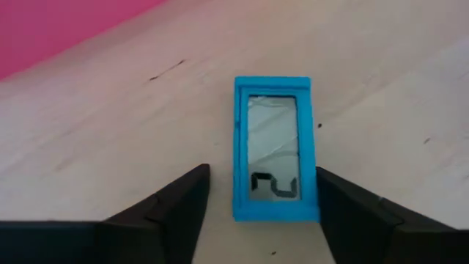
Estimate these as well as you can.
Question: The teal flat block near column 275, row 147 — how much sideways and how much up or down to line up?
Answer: Aiming the tool tip at the teal flat block near column 275, row 147 without moving forward requires 0.005 m to the right and 0.018 m up.

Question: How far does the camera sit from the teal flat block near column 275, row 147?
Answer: The teal flat block near column 275, row 147 sits 0.095 m from the camera.

